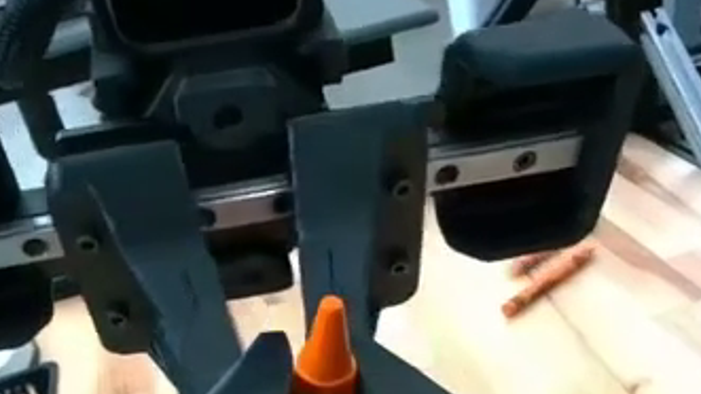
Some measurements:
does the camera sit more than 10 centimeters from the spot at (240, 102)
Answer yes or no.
Yes.
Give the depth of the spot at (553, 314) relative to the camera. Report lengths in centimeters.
Its depth is about 45.7 centimeters.
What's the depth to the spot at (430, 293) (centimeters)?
Approximately 49.4 centimeters.
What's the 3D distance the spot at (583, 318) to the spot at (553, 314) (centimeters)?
It's about 1.8 centimeters.
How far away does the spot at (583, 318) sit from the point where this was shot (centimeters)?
44.9 centimeters, roughly.
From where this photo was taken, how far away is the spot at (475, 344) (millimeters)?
I'd estimate 443 millimeters.
